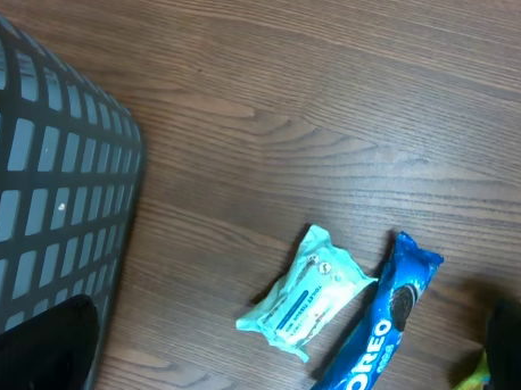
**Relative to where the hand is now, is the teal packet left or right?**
Right.

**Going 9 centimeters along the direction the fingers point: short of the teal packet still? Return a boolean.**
True

